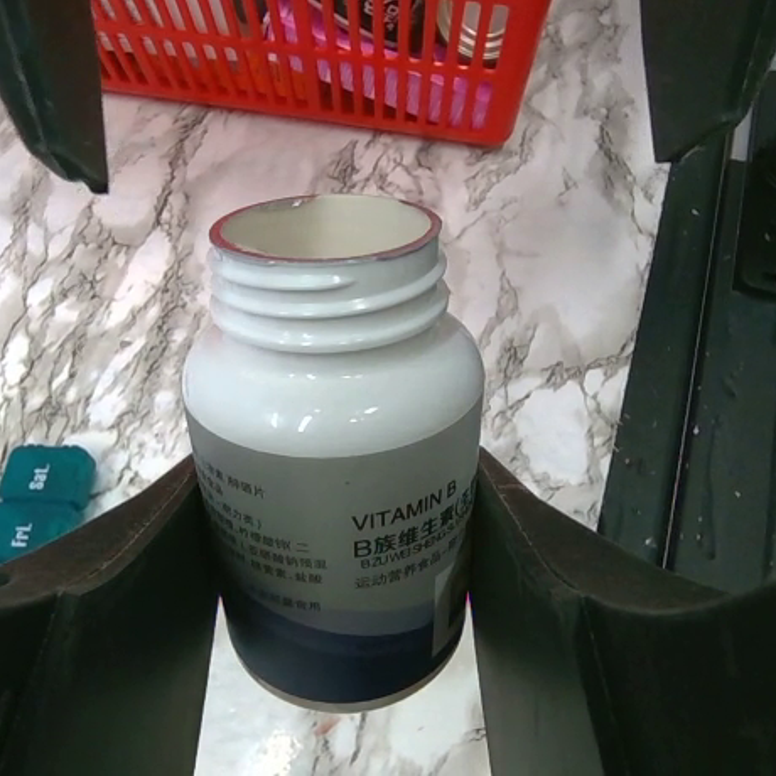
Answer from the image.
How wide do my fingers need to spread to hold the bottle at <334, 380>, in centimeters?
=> roughly 4.5 cm
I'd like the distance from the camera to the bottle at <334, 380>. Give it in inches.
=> It's about 3.6 in away.
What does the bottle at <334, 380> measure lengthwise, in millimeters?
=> I'd guess 91 mm.
